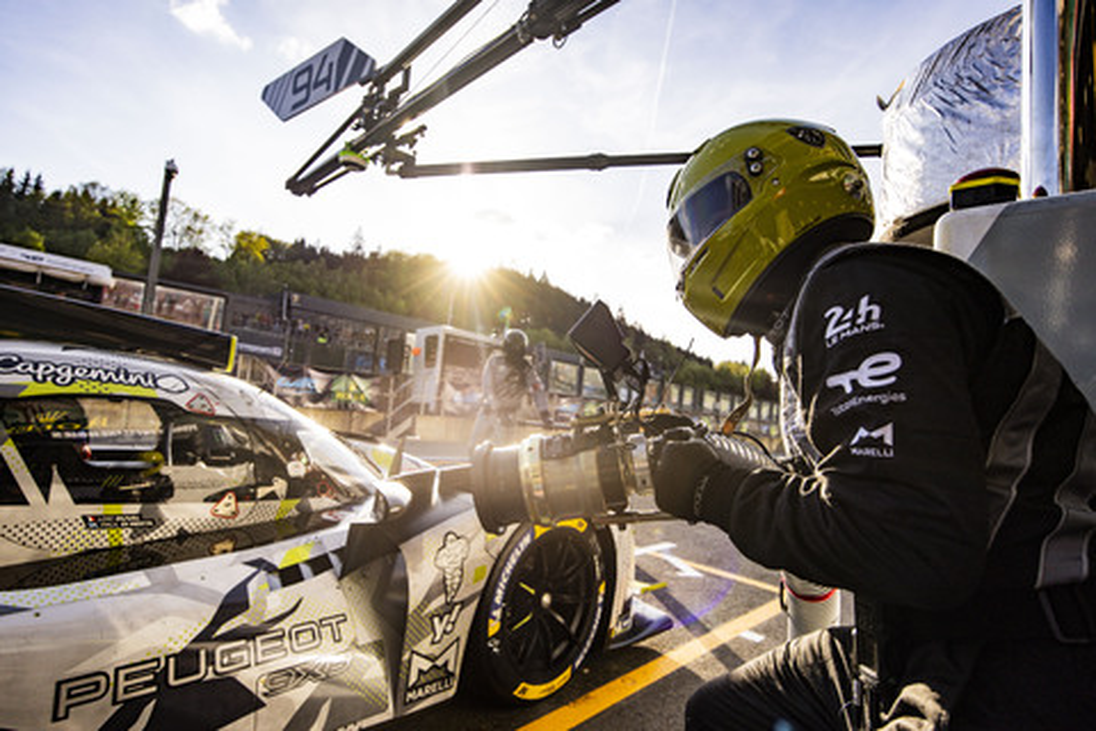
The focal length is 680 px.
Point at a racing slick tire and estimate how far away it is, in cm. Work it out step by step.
Pixel: (537, 613)
Endpoints: (501, 700), (578, 521)
Span in pixels = sqrt((578 - 501)^2 + (700 - 521)^2) = 195 px
Real span: about 69.9 cm
Distance = focal length * real span / span in pixels = 680 * 69.9 / 195 = 243.8 cm
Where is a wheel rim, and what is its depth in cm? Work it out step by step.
Pixel: (551, 604)
Endpoints: (533, 672), (571, 531)
Span in pixels = sqrt((571 - 533)^2 + (672 - 531)^2) = 146 px
Real span: about 53.9 cm
Distance = focal length * real span / span in pixels = 680 * 53.9 / 146 = 251.0 cm
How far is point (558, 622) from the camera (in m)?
2.514
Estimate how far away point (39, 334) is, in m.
1.899
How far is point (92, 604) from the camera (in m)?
1.643
